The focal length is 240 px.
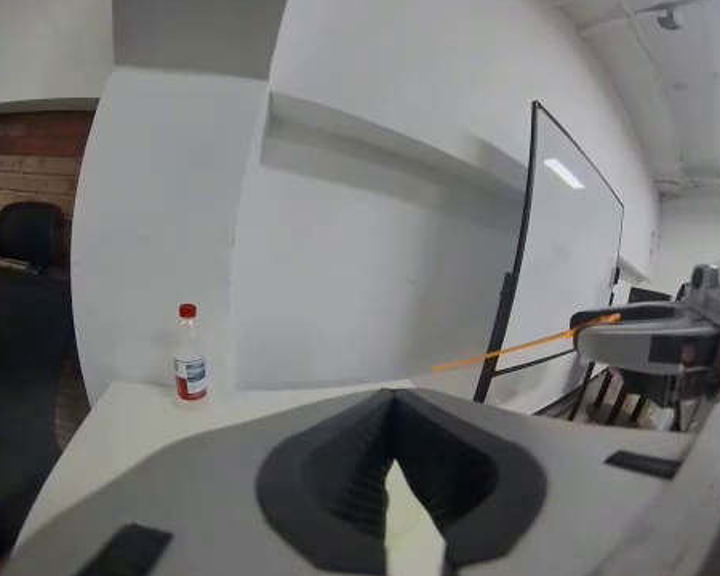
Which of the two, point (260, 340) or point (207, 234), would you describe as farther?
point (260, 340)

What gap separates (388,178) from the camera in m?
0.715

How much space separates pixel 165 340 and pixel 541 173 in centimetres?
106.9

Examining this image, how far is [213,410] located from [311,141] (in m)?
0.713

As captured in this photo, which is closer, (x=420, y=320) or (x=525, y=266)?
(x=525, y=266)

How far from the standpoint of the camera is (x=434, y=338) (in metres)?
0.922

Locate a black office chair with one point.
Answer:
(8, 346)

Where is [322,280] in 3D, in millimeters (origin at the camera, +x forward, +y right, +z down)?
(717, -112, -21)

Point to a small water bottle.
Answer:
(188, 357)

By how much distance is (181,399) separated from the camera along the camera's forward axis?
0.405 m

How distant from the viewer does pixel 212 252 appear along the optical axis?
0.447m

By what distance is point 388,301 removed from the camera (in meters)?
0.810

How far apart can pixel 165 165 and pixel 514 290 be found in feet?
2.879

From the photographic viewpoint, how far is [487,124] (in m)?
0.645

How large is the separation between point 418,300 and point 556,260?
50.3 centimetres

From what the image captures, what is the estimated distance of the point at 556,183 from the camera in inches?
23.59

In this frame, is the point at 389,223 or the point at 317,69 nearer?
the point at 317,69

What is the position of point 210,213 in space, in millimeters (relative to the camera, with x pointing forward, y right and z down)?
(429, -300, -144)

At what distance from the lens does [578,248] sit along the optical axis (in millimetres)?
724
